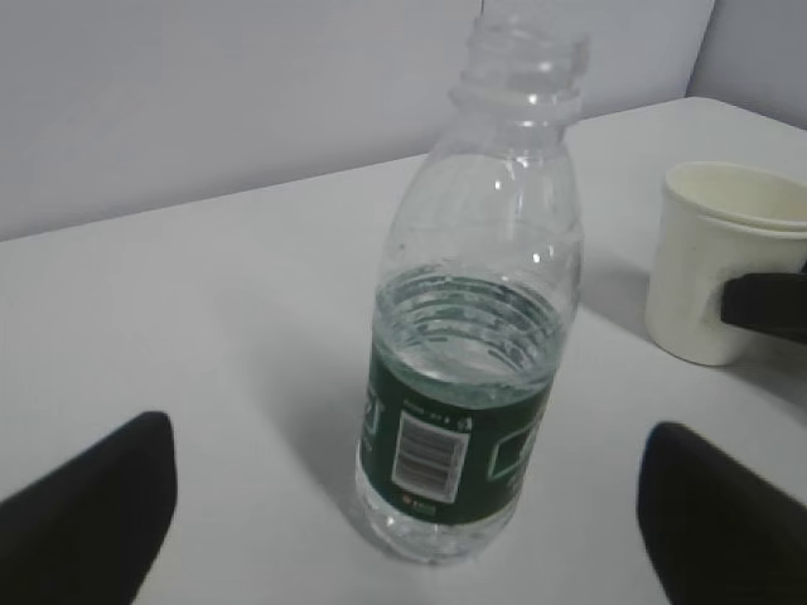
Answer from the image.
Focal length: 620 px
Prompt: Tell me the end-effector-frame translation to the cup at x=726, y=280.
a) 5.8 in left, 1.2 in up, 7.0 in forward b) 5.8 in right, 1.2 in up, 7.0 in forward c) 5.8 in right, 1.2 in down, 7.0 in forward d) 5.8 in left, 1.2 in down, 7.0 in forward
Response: c)

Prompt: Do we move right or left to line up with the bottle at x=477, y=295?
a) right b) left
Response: a)

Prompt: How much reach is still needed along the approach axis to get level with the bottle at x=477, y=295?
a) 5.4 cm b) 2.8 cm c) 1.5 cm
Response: a)

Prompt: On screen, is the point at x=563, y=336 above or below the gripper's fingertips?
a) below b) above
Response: b)

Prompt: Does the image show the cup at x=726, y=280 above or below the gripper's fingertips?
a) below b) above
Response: b)

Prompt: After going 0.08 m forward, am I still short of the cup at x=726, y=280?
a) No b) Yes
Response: b)

